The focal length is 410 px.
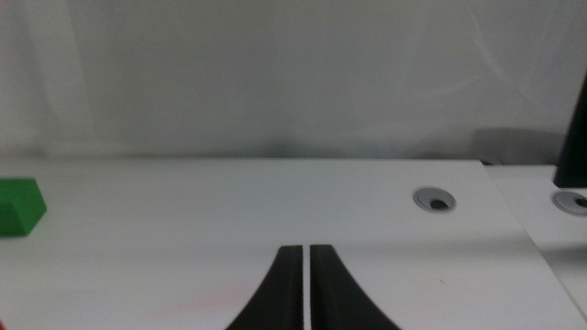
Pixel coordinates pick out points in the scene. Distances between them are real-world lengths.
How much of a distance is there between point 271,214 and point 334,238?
3.63 inches

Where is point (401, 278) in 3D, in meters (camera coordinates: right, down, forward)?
(0.118, 0.125, 0.458)

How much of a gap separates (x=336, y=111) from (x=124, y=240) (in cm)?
35.1

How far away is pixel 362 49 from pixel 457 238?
28.6cm

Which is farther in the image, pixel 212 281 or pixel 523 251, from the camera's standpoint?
pixel 523 251

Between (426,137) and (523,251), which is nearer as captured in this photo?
(523,251)

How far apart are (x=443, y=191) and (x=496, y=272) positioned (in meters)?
0.150

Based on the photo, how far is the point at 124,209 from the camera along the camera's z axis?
1.807ft

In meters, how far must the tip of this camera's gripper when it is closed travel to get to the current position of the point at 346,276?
0.025

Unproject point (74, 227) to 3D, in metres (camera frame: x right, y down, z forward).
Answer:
(-0.273, 0.079, 0.520)

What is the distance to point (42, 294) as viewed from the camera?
433 millimetres

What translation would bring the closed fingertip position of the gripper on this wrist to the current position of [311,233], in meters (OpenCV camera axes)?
(0.015, 0.054, 0.397)

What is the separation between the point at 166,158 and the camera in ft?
2.159

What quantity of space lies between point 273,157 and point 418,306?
342mm

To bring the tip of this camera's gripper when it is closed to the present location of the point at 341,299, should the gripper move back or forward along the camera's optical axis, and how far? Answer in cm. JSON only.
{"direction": "back", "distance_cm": 3.4}

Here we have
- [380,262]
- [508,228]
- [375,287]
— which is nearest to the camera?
[375,287]

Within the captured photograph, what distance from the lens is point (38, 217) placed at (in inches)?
20.73

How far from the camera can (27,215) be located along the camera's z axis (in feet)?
1.665

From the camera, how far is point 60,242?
1.634ft

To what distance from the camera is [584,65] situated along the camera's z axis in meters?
0.634

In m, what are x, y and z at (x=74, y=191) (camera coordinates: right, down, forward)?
(-0.305, 0.038, 0.581)

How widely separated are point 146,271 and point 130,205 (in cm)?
12.7

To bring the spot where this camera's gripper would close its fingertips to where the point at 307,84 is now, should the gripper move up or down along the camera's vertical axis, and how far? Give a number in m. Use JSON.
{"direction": "up", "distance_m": 0.149}

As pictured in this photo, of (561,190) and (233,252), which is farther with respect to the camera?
(561,190)

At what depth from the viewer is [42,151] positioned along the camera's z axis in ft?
2.119

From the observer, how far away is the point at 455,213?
1.814 feet

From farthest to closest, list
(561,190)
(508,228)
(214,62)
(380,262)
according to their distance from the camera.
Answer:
(561,190)
(214,62)
(508,228)
(380,262)
